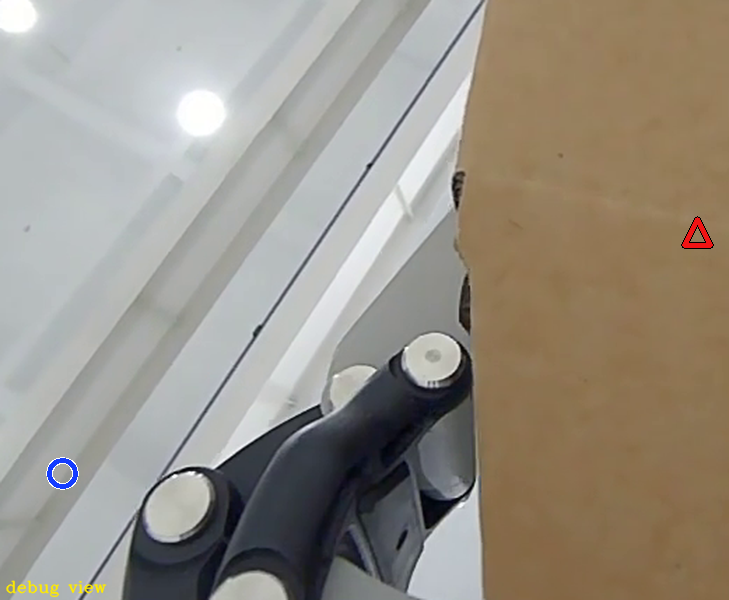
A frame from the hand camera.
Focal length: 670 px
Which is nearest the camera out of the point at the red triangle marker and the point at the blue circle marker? It's the point at the red triangle marker.
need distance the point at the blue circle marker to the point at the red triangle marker Looks like 4.22 m.
